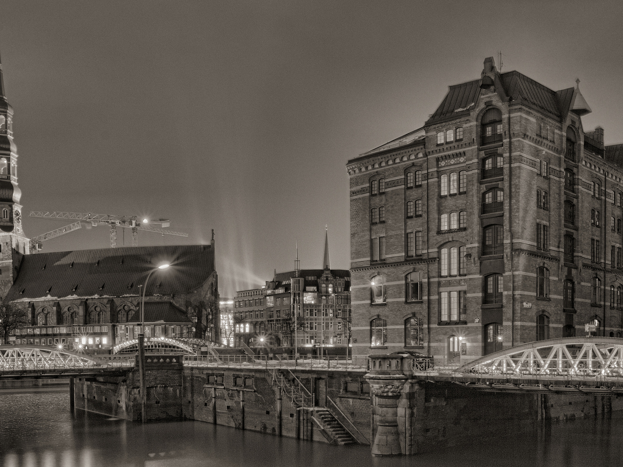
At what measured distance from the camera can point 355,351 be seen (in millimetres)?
64407

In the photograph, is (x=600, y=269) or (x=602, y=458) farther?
(x=600, y=269)

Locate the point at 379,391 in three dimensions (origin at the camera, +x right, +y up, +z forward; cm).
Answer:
(369, -854, 4424)

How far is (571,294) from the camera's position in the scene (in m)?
63.2

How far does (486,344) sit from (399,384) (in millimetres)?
15437

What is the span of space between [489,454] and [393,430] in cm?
633

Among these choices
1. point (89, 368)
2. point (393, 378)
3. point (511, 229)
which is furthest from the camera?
point (89, 368)

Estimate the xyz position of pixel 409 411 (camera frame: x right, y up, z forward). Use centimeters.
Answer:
(532, -965, 4432)

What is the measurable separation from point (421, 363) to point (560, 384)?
58.8ft

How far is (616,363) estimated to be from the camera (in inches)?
1799

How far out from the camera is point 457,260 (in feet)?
194

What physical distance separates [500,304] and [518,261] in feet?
10.7

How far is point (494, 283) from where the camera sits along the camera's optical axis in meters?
57.2

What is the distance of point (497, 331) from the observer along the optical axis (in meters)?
56.8

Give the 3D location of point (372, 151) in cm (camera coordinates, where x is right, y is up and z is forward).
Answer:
(499, 675, 6714)

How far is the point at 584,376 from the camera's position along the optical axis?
38.8 m

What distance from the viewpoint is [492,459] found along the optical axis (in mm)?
44799

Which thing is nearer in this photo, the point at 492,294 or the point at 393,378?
the point at 393,378

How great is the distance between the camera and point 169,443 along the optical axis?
54.1 m

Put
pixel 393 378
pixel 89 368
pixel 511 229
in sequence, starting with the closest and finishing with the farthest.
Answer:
pixel 393 378 < pixel 511 229 < pixel 89 368

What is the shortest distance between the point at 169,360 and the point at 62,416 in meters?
13.7

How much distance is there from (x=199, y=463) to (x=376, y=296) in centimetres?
2203
